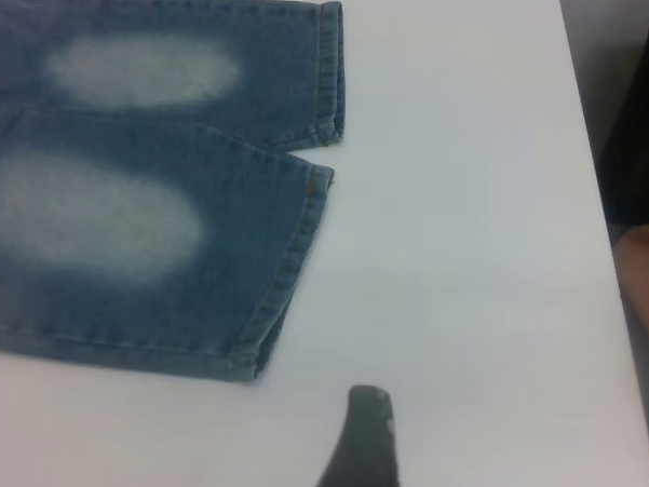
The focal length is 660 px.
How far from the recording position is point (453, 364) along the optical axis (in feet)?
1.428

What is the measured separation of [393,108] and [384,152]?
0.050m

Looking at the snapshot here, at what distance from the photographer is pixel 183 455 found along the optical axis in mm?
403

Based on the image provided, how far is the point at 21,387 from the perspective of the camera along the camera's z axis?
0.426 m

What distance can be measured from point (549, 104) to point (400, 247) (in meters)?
0.194

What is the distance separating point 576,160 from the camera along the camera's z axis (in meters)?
0.527

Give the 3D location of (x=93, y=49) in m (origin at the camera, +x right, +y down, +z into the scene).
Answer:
(-0.207, -0.174, 0.593)

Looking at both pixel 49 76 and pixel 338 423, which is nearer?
pixel 338 423

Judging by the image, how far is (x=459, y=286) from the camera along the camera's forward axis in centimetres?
46.6

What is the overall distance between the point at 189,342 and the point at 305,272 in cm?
9.6

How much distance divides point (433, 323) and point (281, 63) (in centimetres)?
27.9

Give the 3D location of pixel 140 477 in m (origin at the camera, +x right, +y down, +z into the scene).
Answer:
(-0.111, 0.142, 0.396)

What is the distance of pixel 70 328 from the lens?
44.4cm

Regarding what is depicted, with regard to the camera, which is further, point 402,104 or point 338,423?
point 402,104

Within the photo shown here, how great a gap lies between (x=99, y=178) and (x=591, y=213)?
37.6 cm

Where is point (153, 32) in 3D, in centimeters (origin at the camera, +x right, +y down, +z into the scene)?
(-15.5, -19.2, 60.4)

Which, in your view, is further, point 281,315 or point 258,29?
point 258,29

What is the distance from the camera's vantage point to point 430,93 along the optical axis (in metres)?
0.569

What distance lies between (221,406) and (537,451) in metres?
0.198

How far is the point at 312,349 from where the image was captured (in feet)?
1.447

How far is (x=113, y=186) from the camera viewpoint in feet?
1.672
